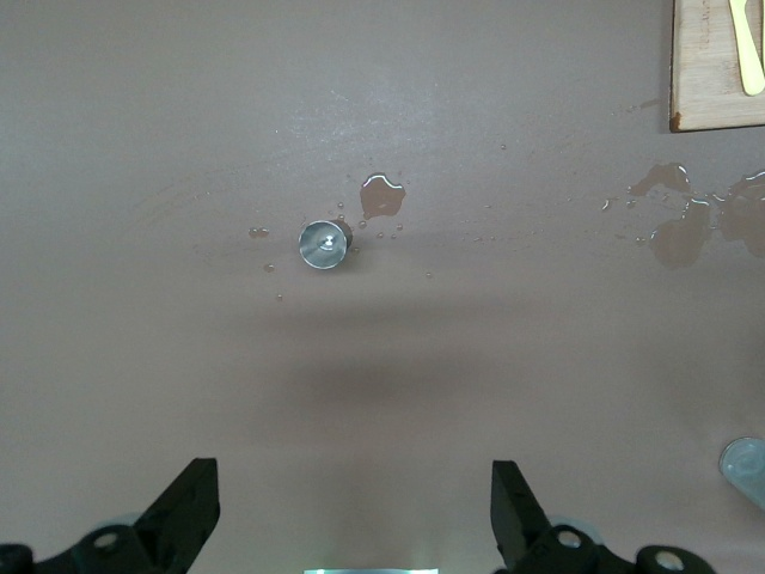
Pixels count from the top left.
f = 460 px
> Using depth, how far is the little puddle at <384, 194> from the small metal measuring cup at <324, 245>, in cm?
About 9.6 cm apart.
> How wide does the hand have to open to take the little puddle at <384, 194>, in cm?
Probably around 5.3 cm.
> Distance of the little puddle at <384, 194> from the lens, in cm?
I'd say 56.7 cm.
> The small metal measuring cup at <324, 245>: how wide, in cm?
Maybe 6.0 cm.
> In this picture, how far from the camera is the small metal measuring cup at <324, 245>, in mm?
It's about 561 mm away.
